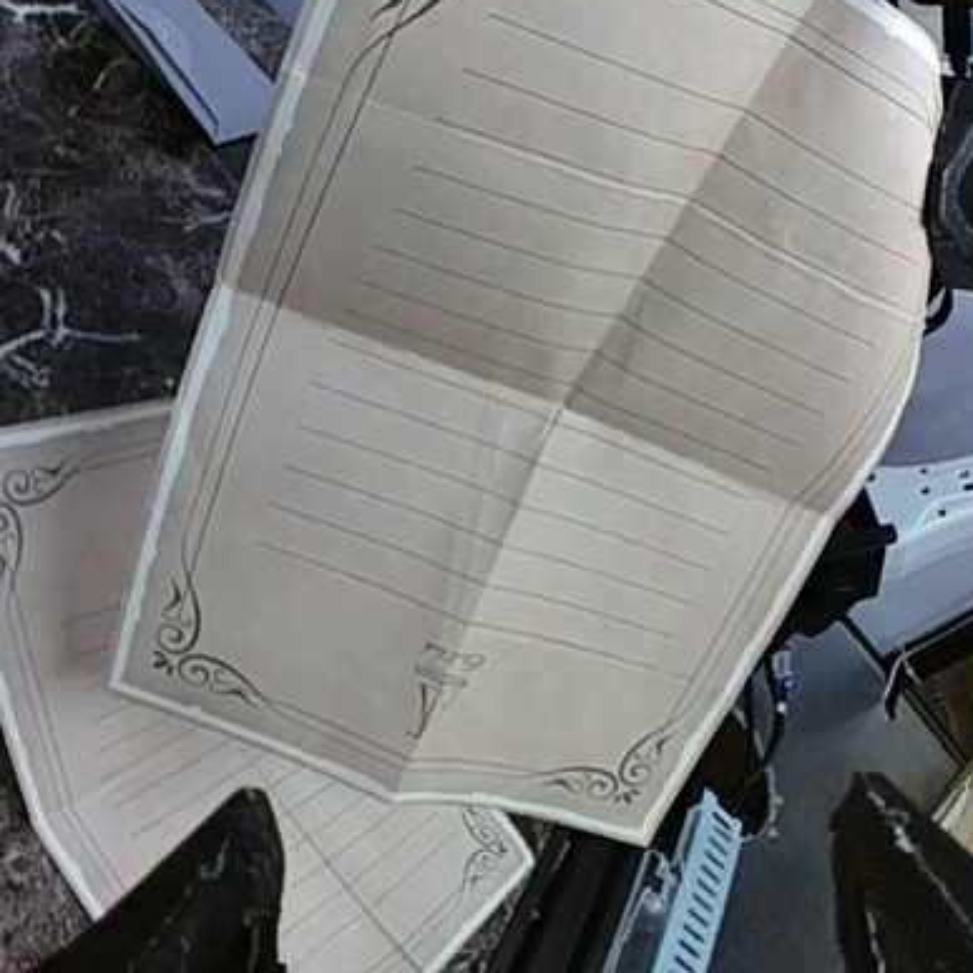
Before grasping the pale sheet at 554,358, what lateral and vertical alignment move is needed? Report lengths in m. Just the number. Positive means right and down. 0.000, -0.006
What's the remaining forward stroke to the pale sheet at 554,358? Report lengths in m. Just the number. 0.128
